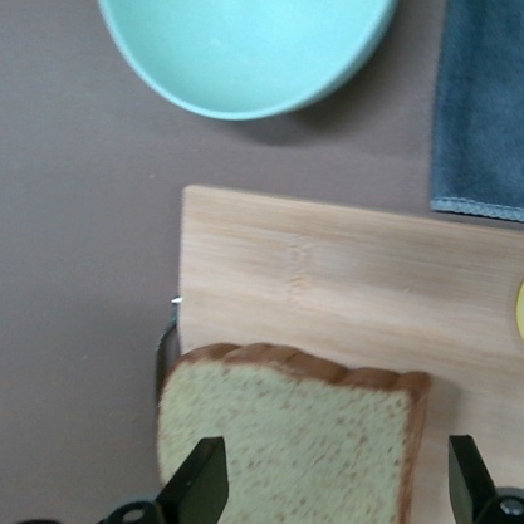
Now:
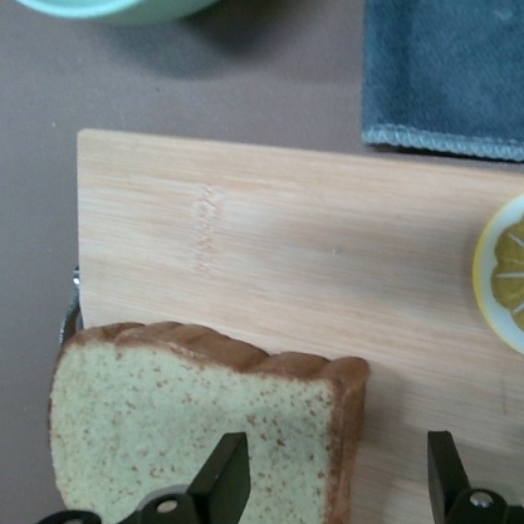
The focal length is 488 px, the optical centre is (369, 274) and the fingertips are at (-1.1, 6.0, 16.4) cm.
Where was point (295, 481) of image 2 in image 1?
[376, 468]
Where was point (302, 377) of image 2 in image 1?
[384, 388]
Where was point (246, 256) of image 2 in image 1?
[331, 292]
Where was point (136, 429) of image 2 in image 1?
[238, 430]
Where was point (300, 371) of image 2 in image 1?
[382, 383]
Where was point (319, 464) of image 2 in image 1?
[396, 454]
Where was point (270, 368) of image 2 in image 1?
[358, 382]
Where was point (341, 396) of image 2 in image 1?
[416, 402]
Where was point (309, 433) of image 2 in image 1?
[389, 431]
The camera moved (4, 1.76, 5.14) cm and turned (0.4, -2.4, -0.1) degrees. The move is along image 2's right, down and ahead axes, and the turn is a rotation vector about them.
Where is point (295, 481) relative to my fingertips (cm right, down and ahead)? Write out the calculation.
In image 1: (376, 468)
Lens distortion: small
Corrected for the turn = (376, 468) rotated by (-0.4, 2.4, 0.1) degrees = (396, 472)
Parallax in x = 396 - 295 = 101 px
Pixels from centre = 396 - 369 = 27 px
Depth = (focal length * move right - pixels from centre * move ahead) / parallax = (488 * 4 - 27 * 5.14) / 101 = (1952 - 138.78) / 101 = 1813.22 / 101 = 18.0 cm
Right of the camera = (x - centre x) * depth / focal length = (295 - 369) * 18.0 / 488 = -2.7 cm
Down from the camera = (y - centre y) * depth / focal length = (481 - 274) * 18.0 / 488 = 7.6 cm
From the fingertips = (right, down, depth) - fingertips = (-2.7, 7.6, 18.0) - (-1.1, 6.0, 16.4) = (-1.6, 1.6, 1.6) cm
Is that point where the fingertips would close? no
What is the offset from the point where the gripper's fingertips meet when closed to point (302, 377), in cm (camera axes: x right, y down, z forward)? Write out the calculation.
In image 1: (384, 388)
Lens distortion: small
Corrected for the turn = (384, 388) rotated by (-0.4, 2.4, 0.1) degrees = (404, 392)
Parallax in x = 404 - 302 = 102 px
Pixels from centre = 404 - 369 = 35 px
Depth = (focal length * move right - pixels from centre * move ahead) / parallax = (488 * 4 - 35 * 5.14) / 102 = (1952 - 179.9) / 102 = 1772.1 / 102 = 17.4 cm
Right of the camera = (x - centre x) * depth / focal length = (302 - 369) * 17.4 / 488 = -2.4 cm
Down from the camera = (y - centre y) * depth / focal length = (377 - 274) * 17.4 / 488 = 3.7 cm
From the fingertips = (right, down, depth) - fingertips = (-2.4, 3.7, 17.4) - (-1.1, 6.0, 16.4) = (-1.3, -2.3, 1.0) cm
Is that point where the fingertips would close? no
